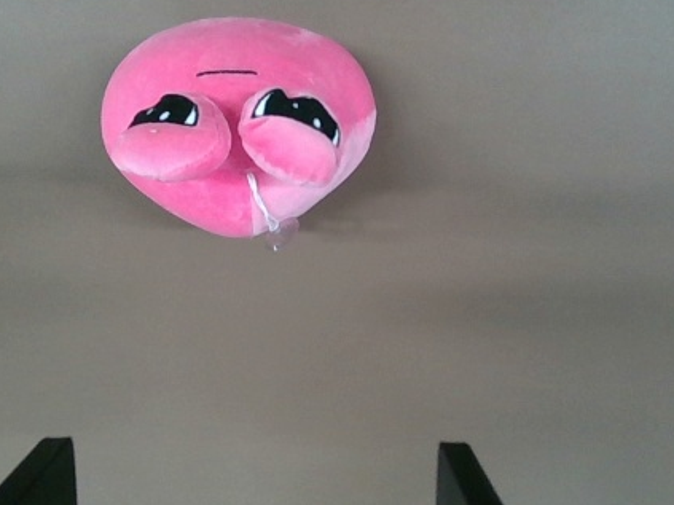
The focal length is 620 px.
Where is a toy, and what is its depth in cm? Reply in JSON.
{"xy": [238, 120], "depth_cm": 34.6}
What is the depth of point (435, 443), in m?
0.580
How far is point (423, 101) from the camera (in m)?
0.493
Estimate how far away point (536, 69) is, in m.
0.484
